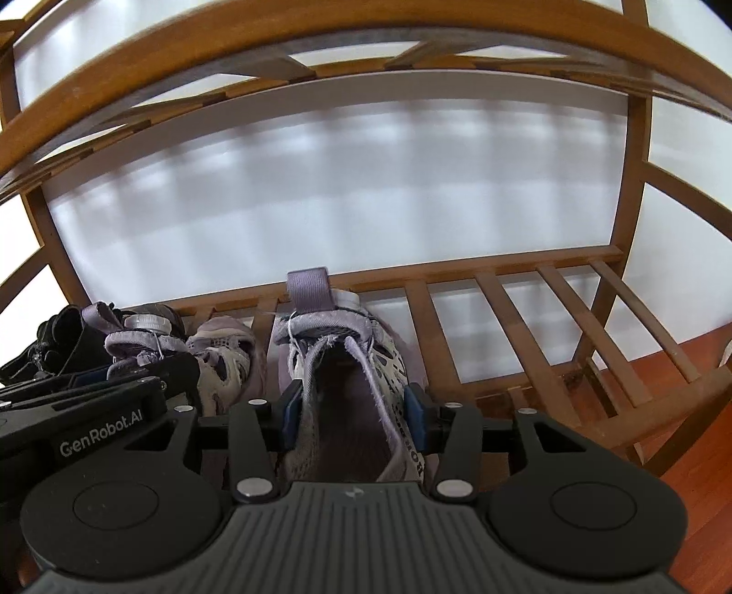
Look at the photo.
**Question:** What's the range from the camera to the surface at (543, 285)?
(1) 125 mm
(2) 605 mm
(3) 211 mm
(4) 358 mm
**Answer:** (4)

**Question:** What's the range from the camera to the surface at (376, 196)?
(1) 492 mm
(2) 106 mm
(3) 177 mm
(4) 295 mm
**Answer:** (4)

**Question:** What's the range from the camera to the surface at (630, 165)?
(1) 718 mm
(2) 155 mm
(3) 431 mm
(4) 259 mm
**Answer:** (4)

**Question:** What's the range from the camera to the surface at (510, 155)?
(1) 419 mm
(2) 273 mm
**Answer:** (2)

